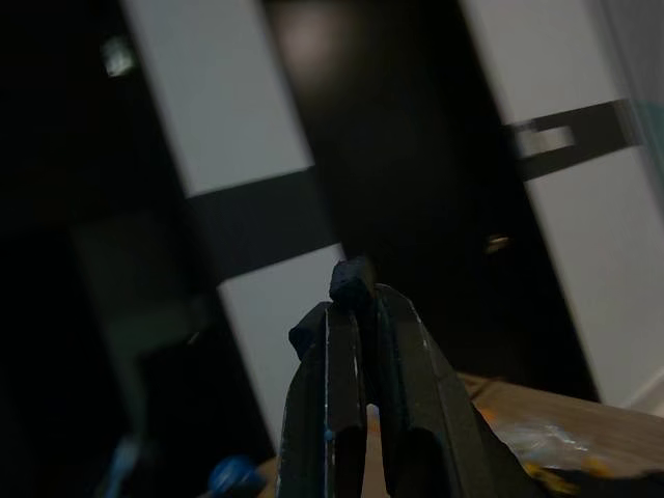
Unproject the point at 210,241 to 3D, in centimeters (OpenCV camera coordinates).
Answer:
(-27.8, -0.9, 95.6)

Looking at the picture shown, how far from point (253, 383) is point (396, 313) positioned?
917 millimetres

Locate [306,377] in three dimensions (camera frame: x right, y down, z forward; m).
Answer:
(-0.004, 0.024, 0.076)

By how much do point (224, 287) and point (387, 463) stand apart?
915 mm

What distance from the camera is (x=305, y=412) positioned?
7.0cm

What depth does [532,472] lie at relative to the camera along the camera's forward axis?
1.443ft

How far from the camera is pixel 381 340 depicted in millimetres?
83

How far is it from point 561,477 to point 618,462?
0.06 meters

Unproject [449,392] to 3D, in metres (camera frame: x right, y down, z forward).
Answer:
(0.020, 0.025, 0.070)

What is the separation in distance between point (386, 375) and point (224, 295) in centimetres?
90.9

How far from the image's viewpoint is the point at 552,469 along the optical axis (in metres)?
0.43

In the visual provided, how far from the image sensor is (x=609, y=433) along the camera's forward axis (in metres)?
0.46

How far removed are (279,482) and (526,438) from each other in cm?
53.6

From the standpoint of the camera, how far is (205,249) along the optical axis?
946mm

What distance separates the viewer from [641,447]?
16.62 inches

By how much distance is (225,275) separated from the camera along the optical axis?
0.95m

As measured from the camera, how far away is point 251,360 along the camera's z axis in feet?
3.08
